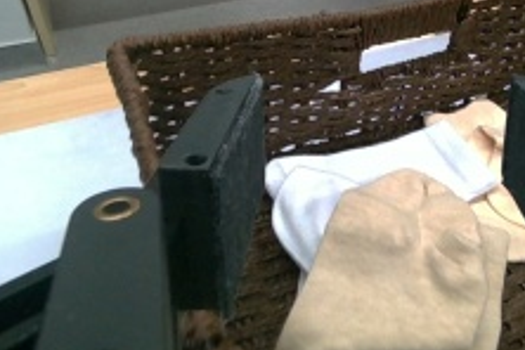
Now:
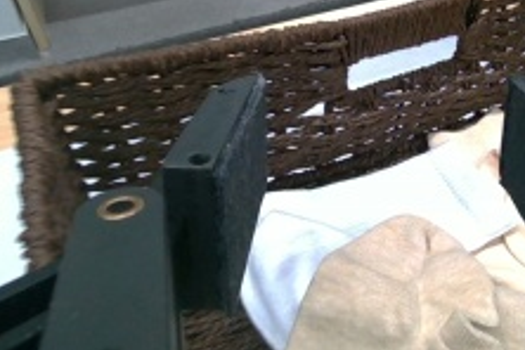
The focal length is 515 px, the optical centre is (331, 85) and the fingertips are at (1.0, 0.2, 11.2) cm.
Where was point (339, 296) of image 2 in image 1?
[357, 218]
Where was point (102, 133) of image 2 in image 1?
[166, 94]
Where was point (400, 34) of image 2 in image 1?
[404, 26]
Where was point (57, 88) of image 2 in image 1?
[138, 54]
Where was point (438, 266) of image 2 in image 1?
[433, 203]
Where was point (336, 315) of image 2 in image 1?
[355, 232]
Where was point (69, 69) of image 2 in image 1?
[149, 39]
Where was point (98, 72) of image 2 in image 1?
[170, 42]
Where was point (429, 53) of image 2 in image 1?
[426, 44]
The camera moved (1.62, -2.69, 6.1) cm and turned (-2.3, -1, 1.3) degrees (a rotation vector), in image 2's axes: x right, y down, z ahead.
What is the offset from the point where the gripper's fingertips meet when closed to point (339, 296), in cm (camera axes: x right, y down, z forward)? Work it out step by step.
Match in image 1: (357, 218)
Lens distortion: small
Without the rotation = (357, 218) rotated by (2.3, 1, -1.3) degrees = (368, 196)
Parallax in y = 196 - 296 = -100 px
Pixels from centre = 196 - 85 = 111 px
Depth = (focal length × move down - pixels from centre × move ahead) / parallax = (515 × (-2.69) - 111 × 6.1) / (-100) = (-1385.35 - 677.1) / (-100) = -2062.45 / (-100) = 20.6 cm
Right of the camera = (x - centre x) × depth / focal length = (339 - 331) × 20.6 / 515 = 0.3 cm
Down from the camera = (y - centre y) × depth / focal length = (296 - 85) × 20.6 / 515 = 8.4 cm
From the fingertips = (right, down, depth) - fingertips = (0.3, 8.4, 20.6) - (1.0, 0.2, 11.2) = (-0.7, 8.2, 9.4) cm
Would the fingertips close on that exact spot? no
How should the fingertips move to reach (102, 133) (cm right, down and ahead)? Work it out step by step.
Match in image 1: (166, 94)
Lens distortion: small
Without the rotation = (166, 94) rotated by (2.3, 1, -1.3) degrees = (176, 77)
Parallax in x = 176 - 102 = 74 px
Pixels from centre = 176 - 331 = -155 px
Depth = (focal length × move right - pixels from centre × move ahead) / parallax = (515 × 1.62 - (-155) × 6.1) / 74 = (834.3 - (-945.5)) / 74 = 1779.8 / 74 = 24.1 cm
Right of the camera = (x - centre x) × depth / focal length = (102 - 331) × 24.1 / 515 = -10.7 cm
Down from the camera = (y - centre y) × depth / focal length = (133 - 85) × 24.1 / 515 = 2.2 cm
From the fingertips = (right, down, depth) - fingertips = (-10.7, 2.2, 24.1) - (1.0, 0.2, 11.2) = (-11.7, 2.0, 12.9) cm
Would the fingertips close on that exact spot? no
